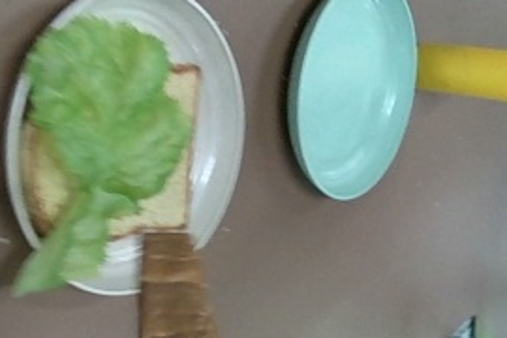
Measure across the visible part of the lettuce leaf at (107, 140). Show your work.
Physical size ≈ 14.6 cm
Opposite edges: (100, 264), (114, 23)
Apparent size = √((114 - 100)² + (264 - 23)²) = 241 px
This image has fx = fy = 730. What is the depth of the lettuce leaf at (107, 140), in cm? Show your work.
Distance from the camera = focal length × physical size / apparent size = 730 × 14.6 / 241 = 44.2 cm
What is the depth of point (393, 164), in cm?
81.5
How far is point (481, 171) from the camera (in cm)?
103.5
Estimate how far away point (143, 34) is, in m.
0.434
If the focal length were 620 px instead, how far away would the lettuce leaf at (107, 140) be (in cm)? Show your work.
Distance from the camera = focal length × physical size / apparent size = 620 × 14.6 / 241 = 37.6 cm
